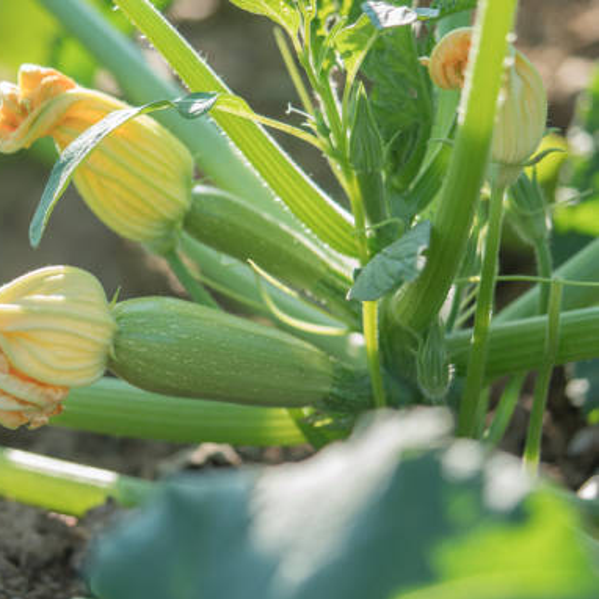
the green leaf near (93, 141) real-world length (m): 0.076
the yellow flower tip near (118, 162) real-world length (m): 0.085
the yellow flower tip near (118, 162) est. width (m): 0.037
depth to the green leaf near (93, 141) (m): 0.571
